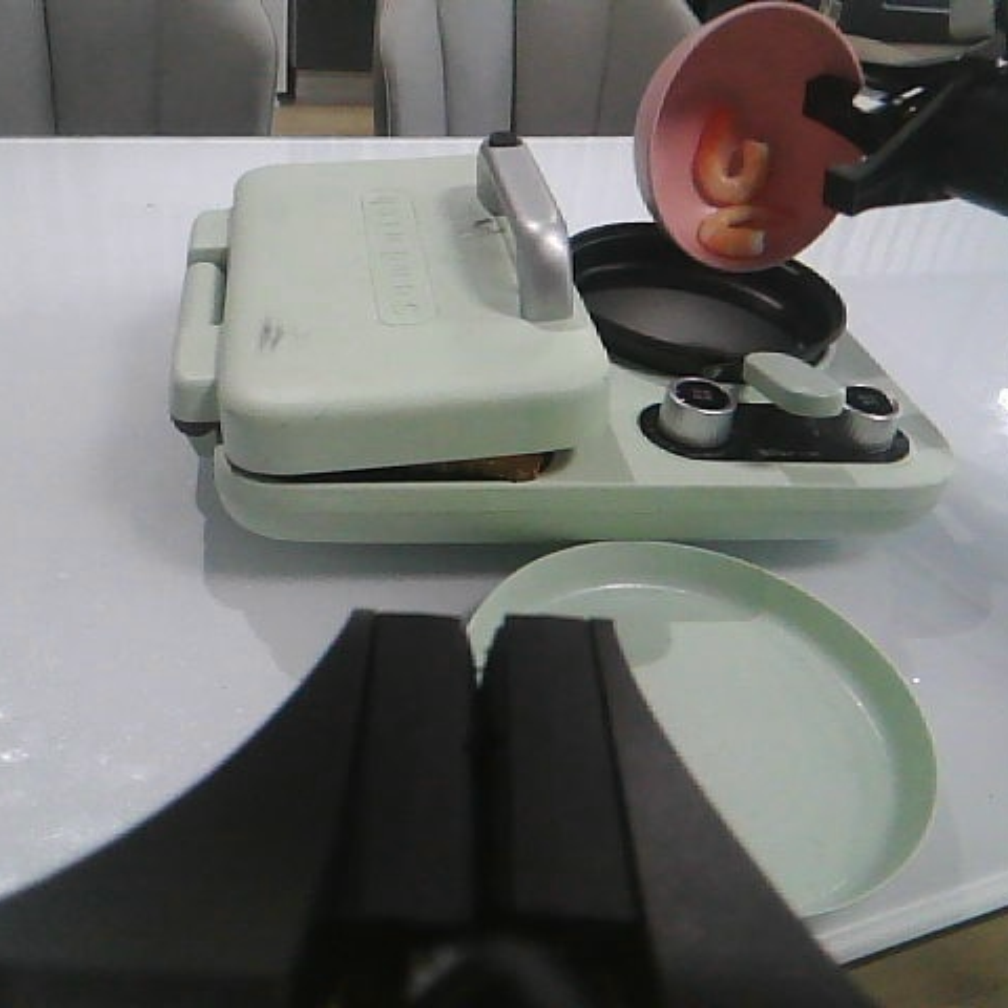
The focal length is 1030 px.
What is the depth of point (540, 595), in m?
0.442
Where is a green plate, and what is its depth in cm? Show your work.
Location: (792, 723)
Endpoints: (552, 555), (918, 843)
Span in pixels = sqrt((918 - 552)^2 + (843 - 555)^2) = 466 px
True span ≈ 17.5 cm
Distance = focal length * true span / span in pixels = 1030 * 17.5 / 466 = 38.7 cm
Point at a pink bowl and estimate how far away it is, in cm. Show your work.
Location: (750, 61)
Endpoints: (635, 135), (838, 135)
Span in pixels = 838 - 635 = 203 px
True span ≈ 10.9 cm
Distance = focal length * true span / span in pixels = 1030 * 10.9 / 203 = 55.3 cm
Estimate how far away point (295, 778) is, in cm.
8.2
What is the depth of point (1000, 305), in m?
0.797
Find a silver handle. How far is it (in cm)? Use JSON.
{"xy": [513, 190], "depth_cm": 46.2}
